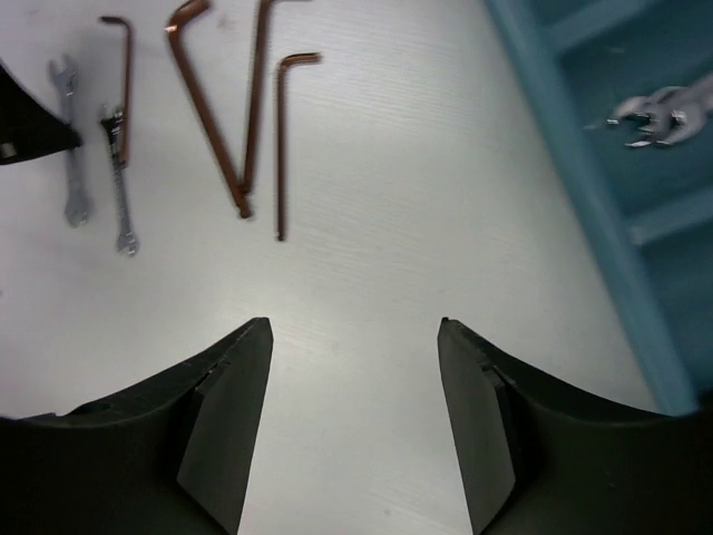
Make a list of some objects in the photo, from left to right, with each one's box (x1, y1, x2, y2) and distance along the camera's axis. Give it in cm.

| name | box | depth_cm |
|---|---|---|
| silver wrench | [48, 55, 90, 227] | 40.6 |
| silver wrench | [99, 106, 139, 256] | 39.6 |
| copper hex key | [99, 16, 134, 167] | 37.3 |
| copper hex key | [243, 0, 276, 193] | 35.2 |
| copper hex key | [275, 52, 322, 242] | 33.7 |
| blue plastic tray | [487, 0, 713, 415] | 24.8 |
| silver adjustable wrench | [607, 74, 713, 148] | 27.0 |

